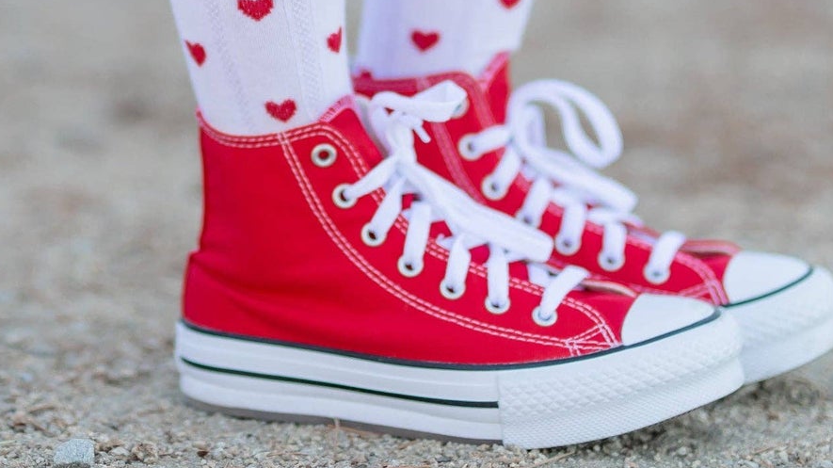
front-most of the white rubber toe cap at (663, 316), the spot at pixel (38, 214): white rubber toe cap at (663, 316)
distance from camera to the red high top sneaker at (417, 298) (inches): 39
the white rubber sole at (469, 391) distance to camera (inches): 39
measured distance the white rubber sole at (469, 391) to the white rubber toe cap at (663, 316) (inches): 3
